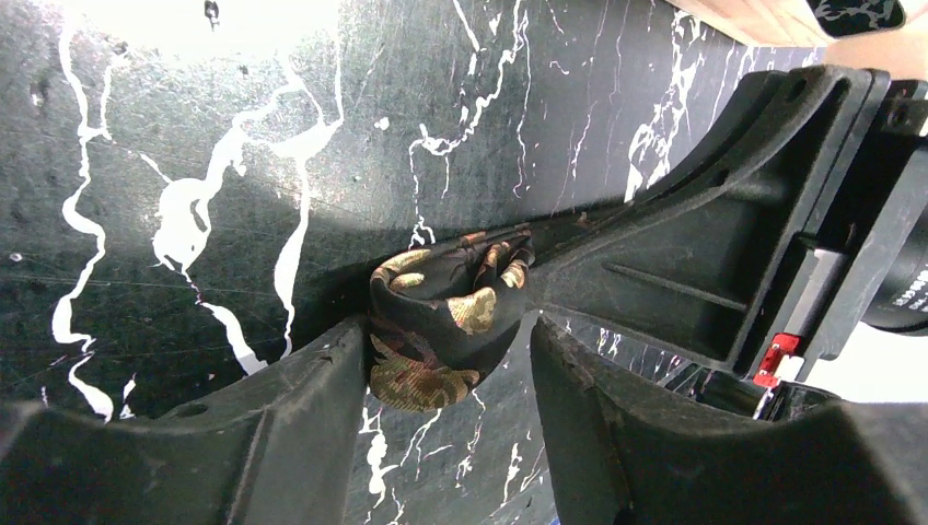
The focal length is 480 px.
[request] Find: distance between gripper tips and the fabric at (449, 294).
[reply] 0.6 in
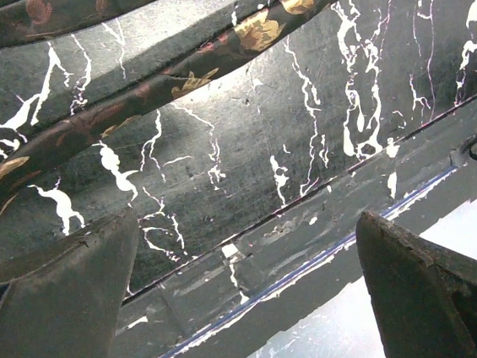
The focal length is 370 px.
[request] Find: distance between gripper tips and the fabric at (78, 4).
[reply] 4.8 in
